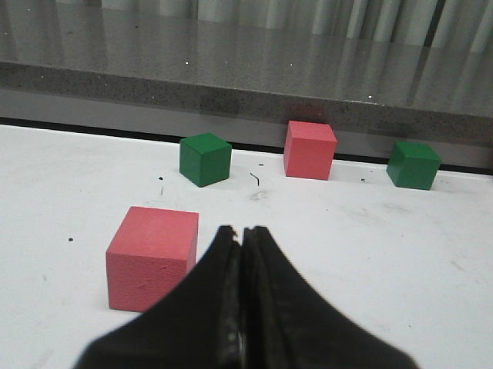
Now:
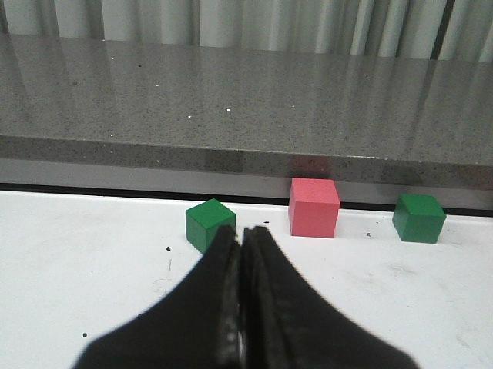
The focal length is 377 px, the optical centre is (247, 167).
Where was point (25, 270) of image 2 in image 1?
[10, 186]
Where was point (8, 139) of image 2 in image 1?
[0, 65]
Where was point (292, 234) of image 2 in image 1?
[286, 174]
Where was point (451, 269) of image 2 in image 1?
[444, 210]
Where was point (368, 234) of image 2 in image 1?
[362, 180]
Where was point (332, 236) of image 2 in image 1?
[326, 178]
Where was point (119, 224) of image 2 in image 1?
[110, 156]
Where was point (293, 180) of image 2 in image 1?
[290, 123]
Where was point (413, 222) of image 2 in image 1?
[407, 168]
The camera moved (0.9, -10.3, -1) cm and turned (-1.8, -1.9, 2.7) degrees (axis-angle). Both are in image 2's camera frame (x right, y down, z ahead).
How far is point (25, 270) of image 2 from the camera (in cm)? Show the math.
Same point in image 1: (10, 186)
Lens distortion: small
Without the rotation = (10, 186) rotated by (1.8, 1.9, -2.7) degrees = (28, 184)
Parallax in y = 184 - 270 = -86 px
Pixels from centre = 184 - 167 = 17 px
Depth = (focal length × move down - pixels from centre × move ahead) / parallax = (377 × (-10.3) - 17 × (-1)) / (-86) = (-3883.1 - (-17)) / (-86) = -3866.1 / (-86) = 45.0 cm
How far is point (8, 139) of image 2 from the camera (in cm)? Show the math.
Same point in image 1: (0, 65)
Lens distortion: small
Without the rotation = (0, 65) rotated by (1.8, 1.9, -2.7) degrees = (11, 66)
Parallax in y = 66 - 139 = -73 px
Pixels from centre = 66 - 167 = -101 px
Depth = (focal length × move down - pixels from centre × move ahead) / parallax = (377 × (-10.3) - (-101) × (-1)) / (-73) = (-3883.1 - 101) / (-73) = -3984.1 / (-73) = 54.6 cm
